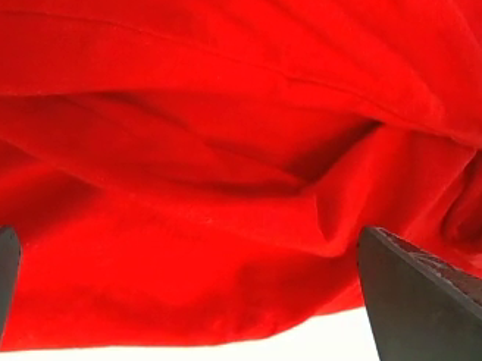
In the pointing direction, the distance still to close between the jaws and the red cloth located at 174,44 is 3.1 inches.
